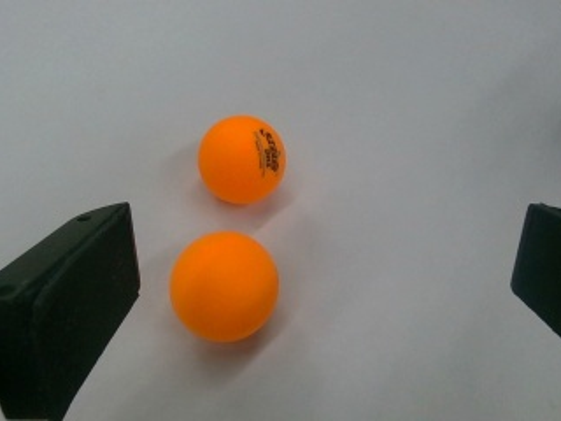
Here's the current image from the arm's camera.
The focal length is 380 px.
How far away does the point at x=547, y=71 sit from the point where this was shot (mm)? 289
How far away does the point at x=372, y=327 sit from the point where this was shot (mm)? 162
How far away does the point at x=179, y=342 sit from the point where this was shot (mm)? 148
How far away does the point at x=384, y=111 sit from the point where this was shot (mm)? 239
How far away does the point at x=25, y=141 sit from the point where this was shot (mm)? 189
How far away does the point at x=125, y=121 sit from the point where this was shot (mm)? 204
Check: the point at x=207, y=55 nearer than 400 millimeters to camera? Yep
